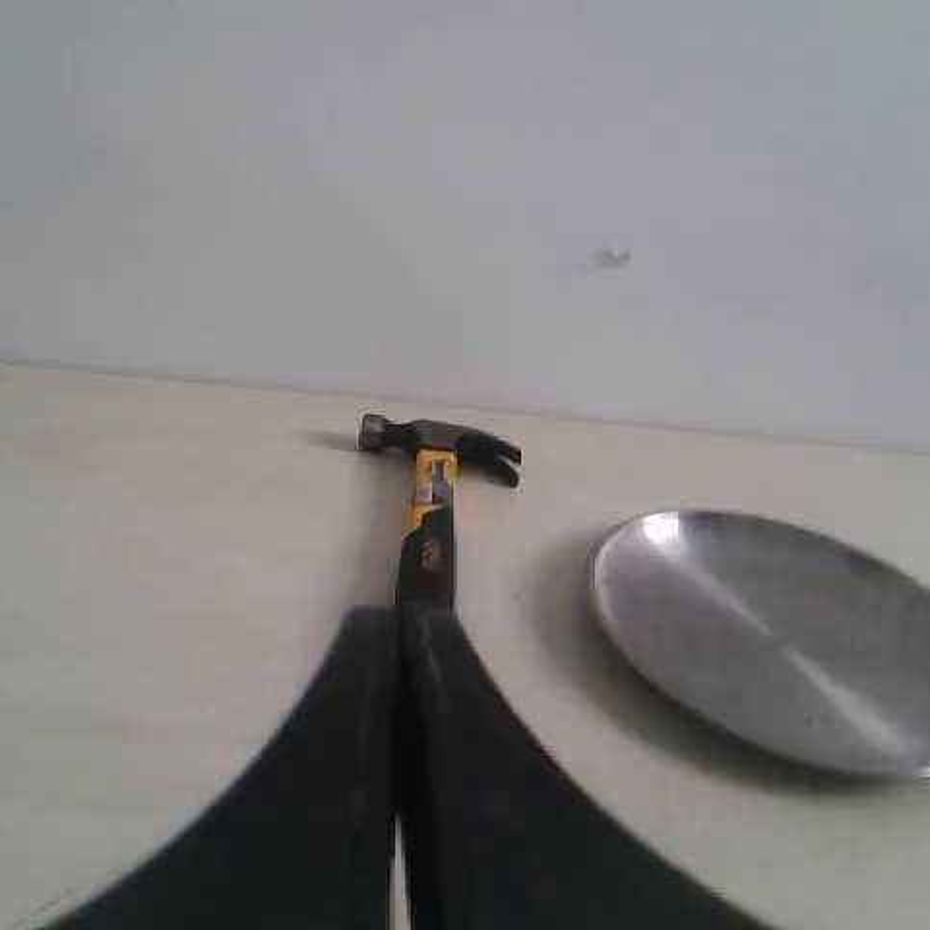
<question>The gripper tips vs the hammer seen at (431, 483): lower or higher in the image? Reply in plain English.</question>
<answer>The gripper tips are lower in the image.</answer>
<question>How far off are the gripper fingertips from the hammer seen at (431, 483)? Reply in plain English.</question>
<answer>About 44 centimetres straight-line.</answer>
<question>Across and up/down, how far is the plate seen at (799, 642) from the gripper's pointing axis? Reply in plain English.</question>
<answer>Aligning the claw with the plate seen at (799, 642) in the tool frame takes 20 centimetres to the right and 20 centimetres down.</answer>
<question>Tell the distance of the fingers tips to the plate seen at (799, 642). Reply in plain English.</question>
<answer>About 43 centimetres.</answer>
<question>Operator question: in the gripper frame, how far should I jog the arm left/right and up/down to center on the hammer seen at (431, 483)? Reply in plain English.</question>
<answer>Shift 2 centimetres to the right and 16 centimetres down.</answer>
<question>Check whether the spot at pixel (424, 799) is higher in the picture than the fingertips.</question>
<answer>No.</answer>
